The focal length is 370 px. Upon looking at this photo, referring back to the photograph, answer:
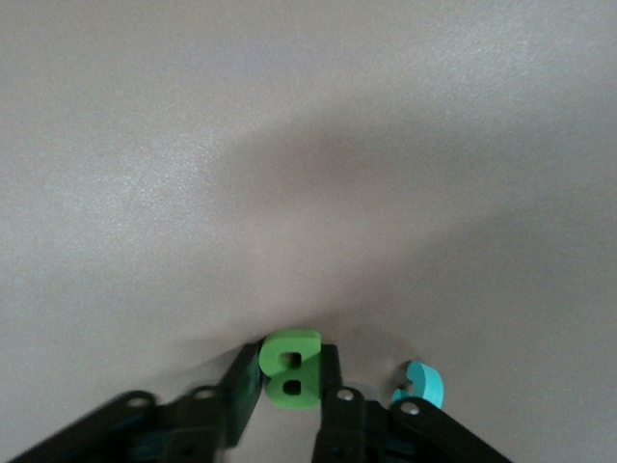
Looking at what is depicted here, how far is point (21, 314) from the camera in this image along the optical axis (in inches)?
5.82

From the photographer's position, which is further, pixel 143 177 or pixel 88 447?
pixel 143 177

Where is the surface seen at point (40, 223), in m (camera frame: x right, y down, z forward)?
(-0.104, -0.005, 0.143)

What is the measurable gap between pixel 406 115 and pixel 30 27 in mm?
139

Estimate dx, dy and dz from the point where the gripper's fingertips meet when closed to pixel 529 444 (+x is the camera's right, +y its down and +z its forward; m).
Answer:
(0.108, 0.031, 0.002)

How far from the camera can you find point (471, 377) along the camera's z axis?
0.160m

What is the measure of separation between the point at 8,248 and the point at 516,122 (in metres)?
0.203

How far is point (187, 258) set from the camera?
147mm

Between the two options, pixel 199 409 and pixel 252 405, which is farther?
pixel 252 405

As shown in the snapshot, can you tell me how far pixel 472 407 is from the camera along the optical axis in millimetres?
162

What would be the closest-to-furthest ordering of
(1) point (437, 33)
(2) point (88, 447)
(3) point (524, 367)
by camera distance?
1. (2) point (88, 447)
2. (1) point (437, 33)
3. (3) point (524, 367)

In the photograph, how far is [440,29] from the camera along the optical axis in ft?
0.451

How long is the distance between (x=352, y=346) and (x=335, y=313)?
0.053ft

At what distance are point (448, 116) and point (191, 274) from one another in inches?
4.63

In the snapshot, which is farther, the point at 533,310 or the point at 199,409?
the point at 533,310

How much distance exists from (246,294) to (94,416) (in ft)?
0.210

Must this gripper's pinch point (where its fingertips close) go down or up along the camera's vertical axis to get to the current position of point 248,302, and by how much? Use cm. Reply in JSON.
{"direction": "up", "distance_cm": 3.5}

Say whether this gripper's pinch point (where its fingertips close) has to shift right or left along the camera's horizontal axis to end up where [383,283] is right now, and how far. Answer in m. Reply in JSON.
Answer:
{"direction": "right", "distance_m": 0.039}

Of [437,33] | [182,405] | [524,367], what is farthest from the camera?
[524,367]

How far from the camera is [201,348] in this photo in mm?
153

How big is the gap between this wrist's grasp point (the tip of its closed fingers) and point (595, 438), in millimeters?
141

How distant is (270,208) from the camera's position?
5.72 inches

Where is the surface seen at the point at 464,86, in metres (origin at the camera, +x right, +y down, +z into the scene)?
(0.058, -0.057, 0.141)

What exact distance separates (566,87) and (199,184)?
146 millimetres

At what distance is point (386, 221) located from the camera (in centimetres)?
14.8

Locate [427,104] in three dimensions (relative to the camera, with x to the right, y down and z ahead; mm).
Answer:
(44, -50, 142)

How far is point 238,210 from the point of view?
0.145 meters
